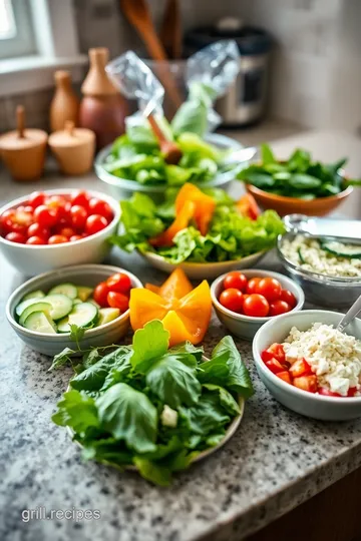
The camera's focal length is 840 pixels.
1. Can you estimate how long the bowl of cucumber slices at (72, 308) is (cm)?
About 17 centimetres.
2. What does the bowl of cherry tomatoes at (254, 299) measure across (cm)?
About 11 centimetres.
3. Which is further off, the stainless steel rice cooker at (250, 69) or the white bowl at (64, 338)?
The stainless steel rice cooker.
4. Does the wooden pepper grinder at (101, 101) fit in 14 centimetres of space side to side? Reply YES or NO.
YES.
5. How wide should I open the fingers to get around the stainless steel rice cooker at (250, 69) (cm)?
About 22 centimetres.
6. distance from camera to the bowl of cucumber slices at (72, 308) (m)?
About 1.07 metres.
